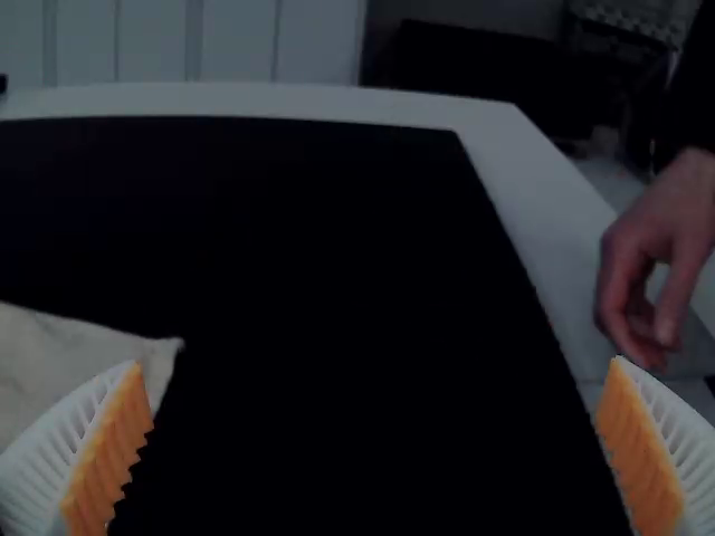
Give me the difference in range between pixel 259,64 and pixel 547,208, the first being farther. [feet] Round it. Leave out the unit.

9

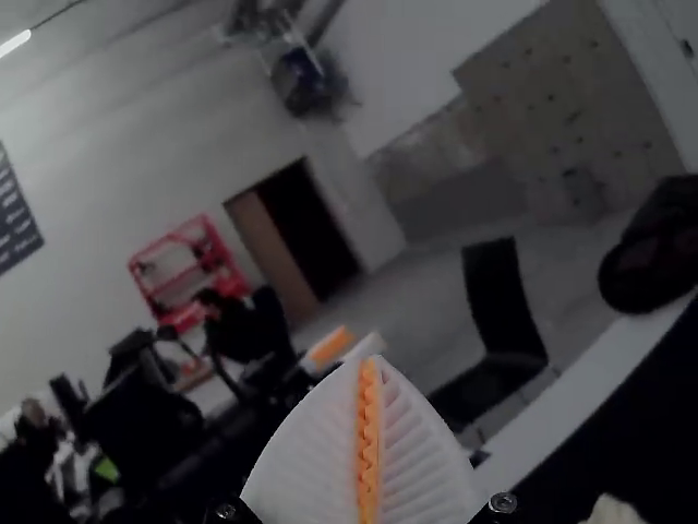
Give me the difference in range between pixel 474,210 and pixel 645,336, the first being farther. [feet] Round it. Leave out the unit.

18

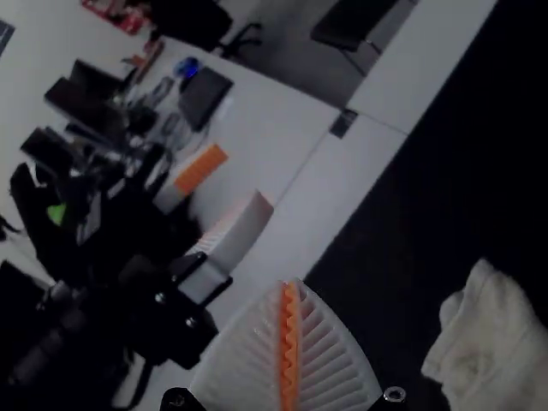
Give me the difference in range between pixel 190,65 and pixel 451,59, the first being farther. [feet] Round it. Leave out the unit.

3

